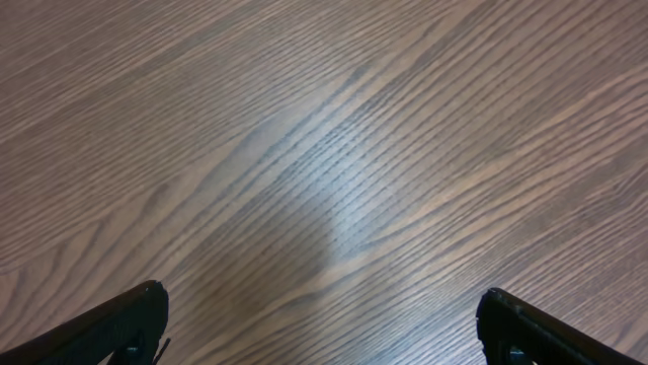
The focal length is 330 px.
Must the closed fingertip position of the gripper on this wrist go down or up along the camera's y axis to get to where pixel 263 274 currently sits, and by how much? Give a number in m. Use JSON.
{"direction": "down", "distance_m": 0.034}

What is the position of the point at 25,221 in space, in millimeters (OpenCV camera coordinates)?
(-221, 28, 240)

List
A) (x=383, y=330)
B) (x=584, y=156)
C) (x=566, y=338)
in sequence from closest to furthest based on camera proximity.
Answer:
(x=566, y=338), (x=383, y=330), (x=584, y=156)

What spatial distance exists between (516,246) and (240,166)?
224mm

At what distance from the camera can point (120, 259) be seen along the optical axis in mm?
241

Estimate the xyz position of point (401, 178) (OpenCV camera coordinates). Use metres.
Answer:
(0.059, -0.003, 0.257)

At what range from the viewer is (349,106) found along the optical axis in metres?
0.261

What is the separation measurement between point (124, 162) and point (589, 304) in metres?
0.375

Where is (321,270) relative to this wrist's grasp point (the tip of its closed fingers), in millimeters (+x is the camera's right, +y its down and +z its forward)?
(-2, 31, 151)

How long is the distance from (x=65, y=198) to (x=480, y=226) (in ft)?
1.039

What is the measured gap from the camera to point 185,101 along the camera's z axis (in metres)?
0.256

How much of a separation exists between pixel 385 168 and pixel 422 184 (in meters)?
0.032

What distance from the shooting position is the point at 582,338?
0.210 feet

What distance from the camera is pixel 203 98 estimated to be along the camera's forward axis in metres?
0.257

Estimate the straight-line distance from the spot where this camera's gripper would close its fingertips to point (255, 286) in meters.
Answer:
0.162

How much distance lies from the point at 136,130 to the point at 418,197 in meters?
0.224

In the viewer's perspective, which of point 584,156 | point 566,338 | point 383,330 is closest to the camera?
point 566,338

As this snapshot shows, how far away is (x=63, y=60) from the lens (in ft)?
0.837

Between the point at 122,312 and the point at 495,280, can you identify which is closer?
the point at 122,312

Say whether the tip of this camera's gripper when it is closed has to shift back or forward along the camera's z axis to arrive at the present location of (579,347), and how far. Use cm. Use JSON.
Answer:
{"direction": "back", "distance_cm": 3.4}

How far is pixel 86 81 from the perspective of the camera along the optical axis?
10.00 inches

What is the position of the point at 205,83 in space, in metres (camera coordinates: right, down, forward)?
(-0.095, -0.078, 0.258)

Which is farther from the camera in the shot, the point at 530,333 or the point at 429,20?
the point at 429,20

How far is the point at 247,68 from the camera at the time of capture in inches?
10.28

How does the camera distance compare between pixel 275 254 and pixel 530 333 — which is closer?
pixel 530 333

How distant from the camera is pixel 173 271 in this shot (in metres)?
0.241

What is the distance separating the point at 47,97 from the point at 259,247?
201 mm
